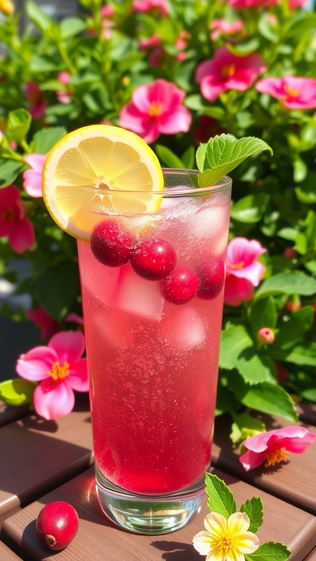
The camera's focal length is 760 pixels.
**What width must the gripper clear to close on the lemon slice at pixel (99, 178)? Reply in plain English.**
The lemon slice at pixel (99, 178) is roughly 5.3 centimetres across.

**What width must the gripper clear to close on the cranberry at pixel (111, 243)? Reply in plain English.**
The cranberry at pixel (111, 243) is roughly 2.0 centimetres across.

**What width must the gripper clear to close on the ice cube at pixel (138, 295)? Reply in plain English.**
The ice cube at pixel (138, 295) is roughly 1.8 centimetres across.

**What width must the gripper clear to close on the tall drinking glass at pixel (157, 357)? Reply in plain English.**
The tall drinking glass at pixel (157, 357) is roughly 6.0 centimetres across.

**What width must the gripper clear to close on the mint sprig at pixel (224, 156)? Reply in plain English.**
The mint sprig at pixel (224, 156) is roughly 1.7 centimetres across.

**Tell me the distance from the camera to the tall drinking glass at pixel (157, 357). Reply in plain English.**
The camera is separated from the tall drinking glass at pixel (157, 357) by 33.7 centimetres.

